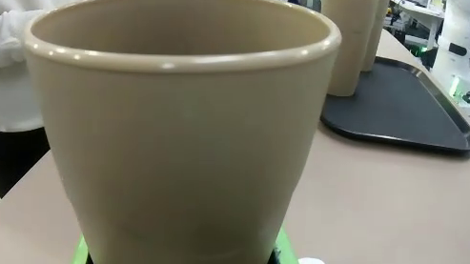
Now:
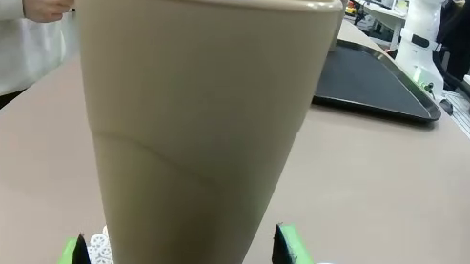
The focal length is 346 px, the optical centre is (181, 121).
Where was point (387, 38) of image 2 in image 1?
[423, 35]
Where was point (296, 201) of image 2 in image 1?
[325, 258]
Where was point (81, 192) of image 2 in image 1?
hidden
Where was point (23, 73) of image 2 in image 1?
hidden
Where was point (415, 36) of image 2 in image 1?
[452, 45]
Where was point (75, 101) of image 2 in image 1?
hidden
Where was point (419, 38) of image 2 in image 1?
[457, 47]
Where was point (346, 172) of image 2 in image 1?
[378, 221]
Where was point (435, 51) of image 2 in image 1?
out of view
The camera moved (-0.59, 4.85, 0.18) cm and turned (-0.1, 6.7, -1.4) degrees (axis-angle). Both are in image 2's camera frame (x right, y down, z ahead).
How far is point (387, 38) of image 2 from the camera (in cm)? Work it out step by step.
Same point in image 1: (423, 35)
Lens distortion: too large to triangulate
Estimated depth ≈ 244.6 cm
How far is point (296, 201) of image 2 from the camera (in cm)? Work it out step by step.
Same point in image 1: (325, 258)
Lens distortion: too large to triangulate
Estimated depth ≈ 25.0 cm
